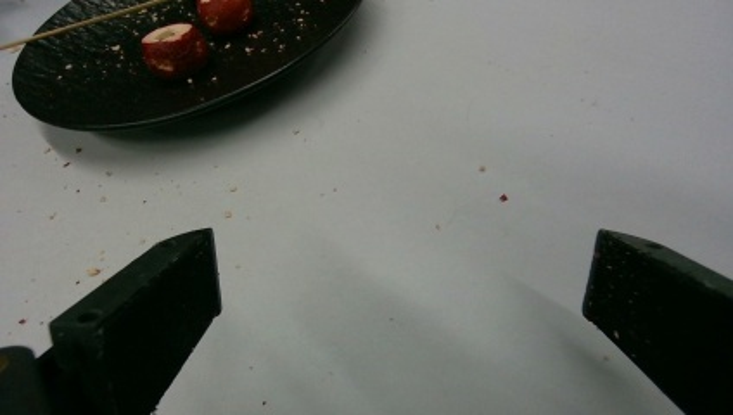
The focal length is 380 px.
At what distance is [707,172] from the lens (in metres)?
0.130

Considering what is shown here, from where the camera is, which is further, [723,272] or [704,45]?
[704,45]

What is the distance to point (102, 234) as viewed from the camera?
158 millimetres

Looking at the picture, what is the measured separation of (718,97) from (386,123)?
0.433ft

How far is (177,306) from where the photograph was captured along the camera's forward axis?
7.1 centimetres

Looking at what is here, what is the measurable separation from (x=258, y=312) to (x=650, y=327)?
4.22 inches

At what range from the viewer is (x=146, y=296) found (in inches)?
2.45

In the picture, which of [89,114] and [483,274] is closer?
[483,274]

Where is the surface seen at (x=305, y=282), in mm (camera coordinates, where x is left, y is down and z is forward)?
(21, 26, 130)

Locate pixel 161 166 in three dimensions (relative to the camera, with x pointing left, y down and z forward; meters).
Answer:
(0.096, -0.019, 0.176)

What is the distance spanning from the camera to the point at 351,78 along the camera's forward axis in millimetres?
192

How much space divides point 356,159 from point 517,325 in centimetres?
8.8

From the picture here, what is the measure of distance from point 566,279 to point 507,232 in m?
0.023

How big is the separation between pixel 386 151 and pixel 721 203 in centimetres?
11.7

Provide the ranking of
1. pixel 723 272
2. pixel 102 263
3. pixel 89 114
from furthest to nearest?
pixel 89 114 > pixel 102 263 > pixel 723 272

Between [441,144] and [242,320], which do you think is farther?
[441,144]

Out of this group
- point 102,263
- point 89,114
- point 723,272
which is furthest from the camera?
point 89,114

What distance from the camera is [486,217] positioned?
13.4 cm

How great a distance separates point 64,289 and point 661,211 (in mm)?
219

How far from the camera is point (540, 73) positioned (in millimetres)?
172

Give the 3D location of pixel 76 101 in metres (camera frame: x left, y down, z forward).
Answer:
(0.146, -0.054, 0.189)

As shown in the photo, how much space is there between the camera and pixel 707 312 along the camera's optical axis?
61 millimetres

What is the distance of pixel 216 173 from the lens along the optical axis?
0.168 m
